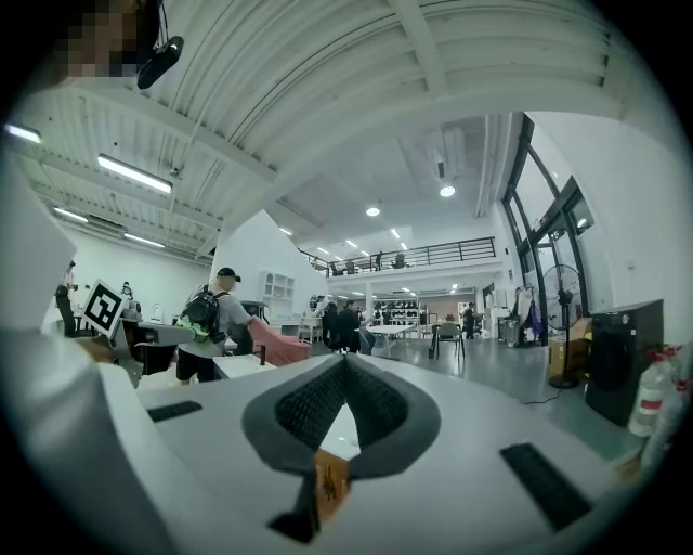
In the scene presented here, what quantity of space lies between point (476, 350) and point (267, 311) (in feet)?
15.033

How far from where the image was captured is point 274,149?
1.364m

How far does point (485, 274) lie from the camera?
4.988m

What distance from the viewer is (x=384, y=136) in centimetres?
104.9

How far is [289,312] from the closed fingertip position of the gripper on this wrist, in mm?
4487

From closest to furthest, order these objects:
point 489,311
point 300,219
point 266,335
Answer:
point 266,335 < point 489,311 < point 300,219

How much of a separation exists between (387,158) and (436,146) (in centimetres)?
159.7

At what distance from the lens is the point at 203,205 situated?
6.976 feet

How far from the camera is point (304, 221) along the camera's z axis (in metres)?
8.131

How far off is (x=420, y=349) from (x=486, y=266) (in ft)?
12.270

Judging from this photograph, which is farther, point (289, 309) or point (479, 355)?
point (289, 309)

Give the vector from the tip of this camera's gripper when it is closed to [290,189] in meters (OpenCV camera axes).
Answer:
(-0.627, -1.025, 1.573)

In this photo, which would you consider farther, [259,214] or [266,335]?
[259,214]

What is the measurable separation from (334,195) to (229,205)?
4.779 metres

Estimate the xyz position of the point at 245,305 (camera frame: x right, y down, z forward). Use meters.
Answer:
(-1.550, 0.465, 2.248)

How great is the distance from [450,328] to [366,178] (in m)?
5.288

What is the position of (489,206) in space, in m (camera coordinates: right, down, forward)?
(5.075, -2.418, 4.432)

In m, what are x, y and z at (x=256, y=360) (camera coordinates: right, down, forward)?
(-0.842, 0.798, 1.307)

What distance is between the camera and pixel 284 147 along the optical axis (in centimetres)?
135.9

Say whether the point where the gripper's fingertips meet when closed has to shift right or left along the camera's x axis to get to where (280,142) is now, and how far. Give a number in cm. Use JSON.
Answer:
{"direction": "left", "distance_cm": 64.5}

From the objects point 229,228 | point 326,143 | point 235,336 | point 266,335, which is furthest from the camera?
point 229,228

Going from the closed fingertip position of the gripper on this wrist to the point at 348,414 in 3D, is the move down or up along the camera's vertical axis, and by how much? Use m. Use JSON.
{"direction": "down", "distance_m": 0.659}

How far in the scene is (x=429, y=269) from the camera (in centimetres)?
565.8

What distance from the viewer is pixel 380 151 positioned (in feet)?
13.818

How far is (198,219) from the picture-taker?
2276 mm

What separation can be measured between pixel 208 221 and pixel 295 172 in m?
2.253

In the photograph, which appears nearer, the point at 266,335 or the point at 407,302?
the point at 266,335
